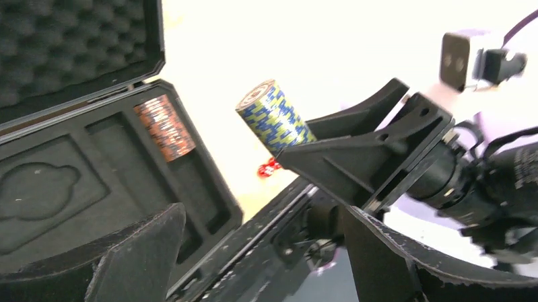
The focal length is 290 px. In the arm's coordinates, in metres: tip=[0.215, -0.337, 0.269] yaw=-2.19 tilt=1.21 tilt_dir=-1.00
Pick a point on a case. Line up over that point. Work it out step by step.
Case: pixel (80, 169)
Where the gripper would land: (112, 217)
Offset right in the picture ≈ -0.044 m
Offset up in the picture ≈ 0.043 m
Picture right, in the arm's axes = (cos(yaw), sin(yaw)) = (cos(-2.19), sin(-2.19)) = (-0.580, -0.814)
Picture up, in the arm's axes = (-sin(yaw), cos(yaw)) = (0.814, -0.580)
Move = offset right · picture right + offset up · picture up = -0.044 · (-0.580, -0.814) + 0.043 · (0.814, -0.580) = (0.061, 0.011) m
Target = tip + move = (0.215, -0.337) + (0.061, 0.011) = (0.276, -0.326) m
Distance to move = √(0.061² + 0.011²) = 0.062 m
Already lined up (within 0.02 m)? 0.062 ≥ 0.02, so no
